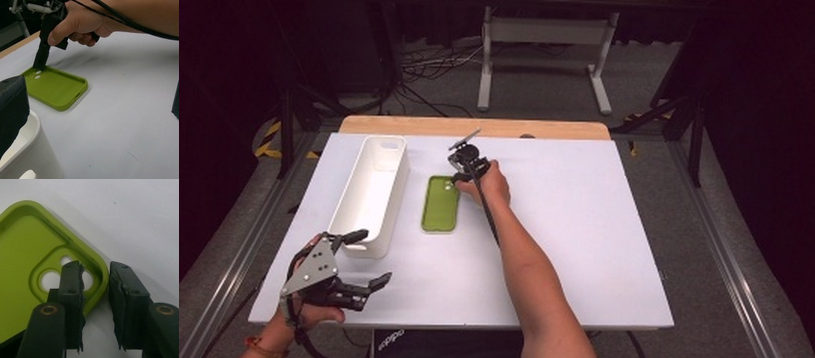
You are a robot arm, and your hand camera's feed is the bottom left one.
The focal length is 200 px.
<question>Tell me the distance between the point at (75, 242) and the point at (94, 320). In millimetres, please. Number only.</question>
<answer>46</answer>
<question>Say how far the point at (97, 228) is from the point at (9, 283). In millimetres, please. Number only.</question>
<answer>64</answer>
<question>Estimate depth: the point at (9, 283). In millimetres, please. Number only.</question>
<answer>119</answer>
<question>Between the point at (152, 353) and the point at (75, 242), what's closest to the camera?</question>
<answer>point at (152, 353)</answer>
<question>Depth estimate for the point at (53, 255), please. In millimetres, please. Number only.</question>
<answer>122</answer>
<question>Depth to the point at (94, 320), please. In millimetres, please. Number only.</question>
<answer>113</answer>
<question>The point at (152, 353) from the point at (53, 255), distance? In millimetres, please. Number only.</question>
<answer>78</answer>
